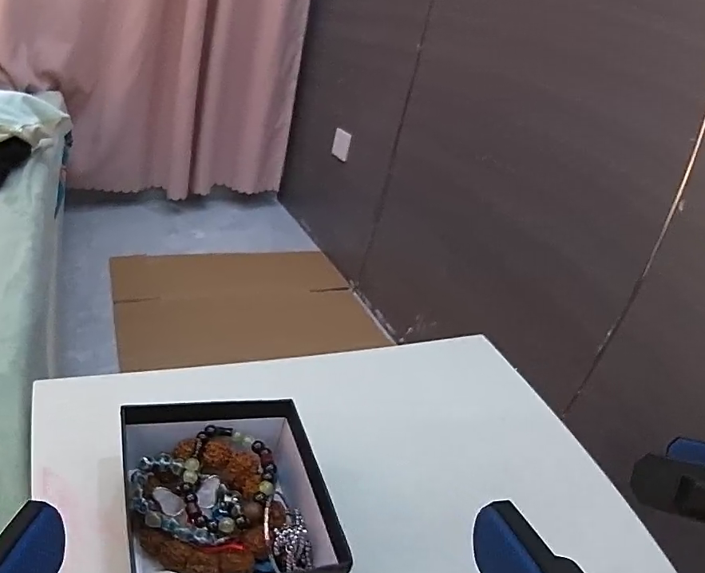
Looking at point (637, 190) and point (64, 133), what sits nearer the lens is point (637, 190).
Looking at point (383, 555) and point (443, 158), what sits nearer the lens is point (383, 555).
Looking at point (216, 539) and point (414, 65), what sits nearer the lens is point (216, 539).
